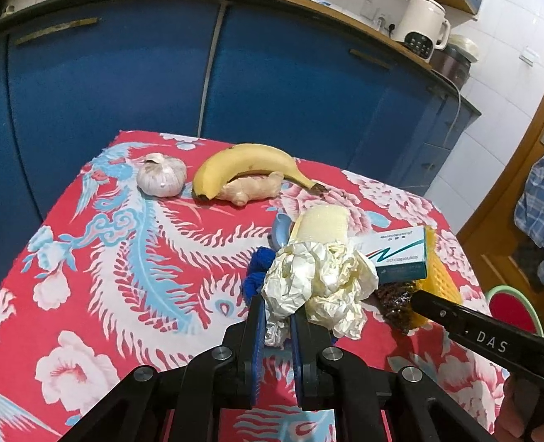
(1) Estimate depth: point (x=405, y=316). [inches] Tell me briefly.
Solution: Close to 7.6 inches.
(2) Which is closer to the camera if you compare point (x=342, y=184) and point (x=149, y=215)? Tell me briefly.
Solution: Point (x=149, y=215).
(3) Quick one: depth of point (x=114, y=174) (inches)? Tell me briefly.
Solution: Maybe 10.5 inches.
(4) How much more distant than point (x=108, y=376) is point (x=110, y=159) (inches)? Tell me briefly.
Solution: 6.5 inches farther.
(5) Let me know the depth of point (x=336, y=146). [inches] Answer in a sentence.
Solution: I'd say 27.2 inches.
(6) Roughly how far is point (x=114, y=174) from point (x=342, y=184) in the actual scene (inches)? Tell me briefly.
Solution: About 12.2 inches.
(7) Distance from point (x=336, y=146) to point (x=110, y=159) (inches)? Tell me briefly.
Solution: Just about 22.9 inches.
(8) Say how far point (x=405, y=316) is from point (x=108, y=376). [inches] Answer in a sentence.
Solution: It's about 9.5 inches.
